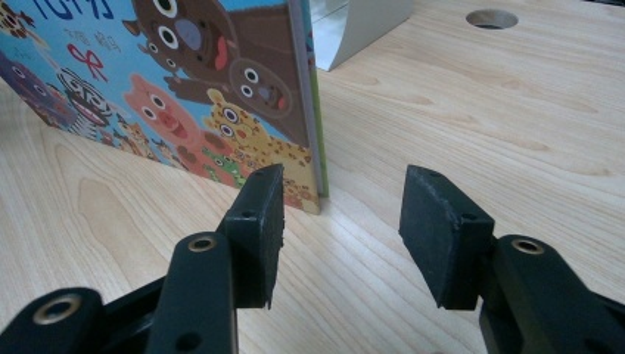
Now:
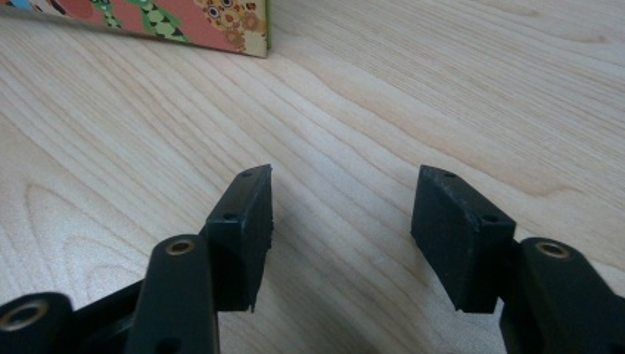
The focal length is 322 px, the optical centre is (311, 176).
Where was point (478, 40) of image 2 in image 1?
[499, 173]
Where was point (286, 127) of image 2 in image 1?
[348, 252]
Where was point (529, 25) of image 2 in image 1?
[542, 159]
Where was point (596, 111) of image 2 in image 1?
[605, 240]
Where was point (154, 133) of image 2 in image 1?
hidden
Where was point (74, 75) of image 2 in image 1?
[190, 205]
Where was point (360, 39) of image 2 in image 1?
[401, 173]
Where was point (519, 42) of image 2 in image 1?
[534, 174]
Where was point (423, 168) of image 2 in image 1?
on the gripper
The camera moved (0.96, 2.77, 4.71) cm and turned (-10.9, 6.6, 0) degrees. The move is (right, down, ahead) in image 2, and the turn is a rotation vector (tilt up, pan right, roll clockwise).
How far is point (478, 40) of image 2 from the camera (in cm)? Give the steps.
Match in image 1: (499, 173)
Lens distortion: small
Corrected for the turn = (499, 173) rotated by (10.9, -6.6, 0) degrees = (455, 113)
Shift in y = 113 - 40 = 73 px
Pixels from centre = 113 - 176 = -63 px
Depth = (focal length * move down - pixels from centre * move ahead) / shift = (322 * 2.77 - (-63) * 4.71) / 73 = (891.94 - (-296.73)) / 73 = 1188.67 / 73 = 16.3 cm
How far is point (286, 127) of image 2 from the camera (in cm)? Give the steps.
Match in image 1: (348, 252)
Lens distortion: small
Corrected for the turn = (348, 252) rotated by (10.9, -6.6, 0) degrees = (310, 189)
Shift in y = 189 - 127 = 62 px
Pixels from centre = 189 - 176 = 13 px
Depth = (focal length * move down - pixels from centre * move ahead) / shift = (322 * 2.77 - 13 * 4.71) / 62 = (891.94 - 61.23) / 62 = 830.71 / 62 = 13.4 cm
